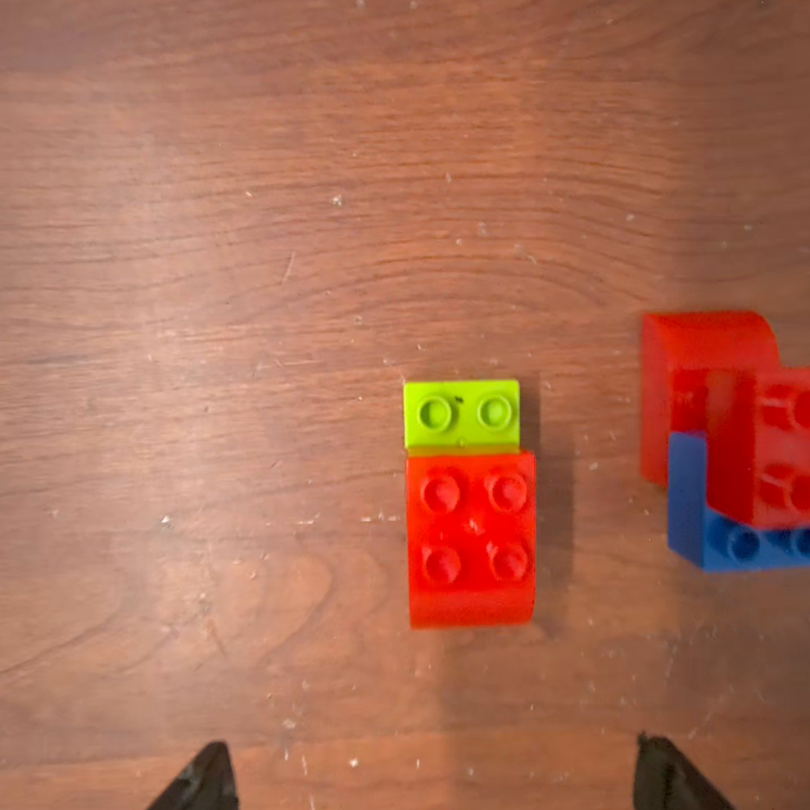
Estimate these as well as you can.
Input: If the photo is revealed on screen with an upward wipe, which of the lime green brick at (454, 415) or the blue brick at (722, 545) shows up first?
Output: the blue brick
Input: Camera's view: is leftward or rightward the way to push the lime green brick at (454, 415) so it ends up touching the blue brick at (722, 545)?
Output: rightward
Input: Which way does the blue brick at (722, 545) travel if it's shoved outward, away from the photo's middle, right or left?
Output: right
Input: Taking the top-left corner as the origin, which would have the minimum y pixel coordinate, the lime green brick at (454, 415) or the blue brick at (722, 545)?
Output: the lime green brick
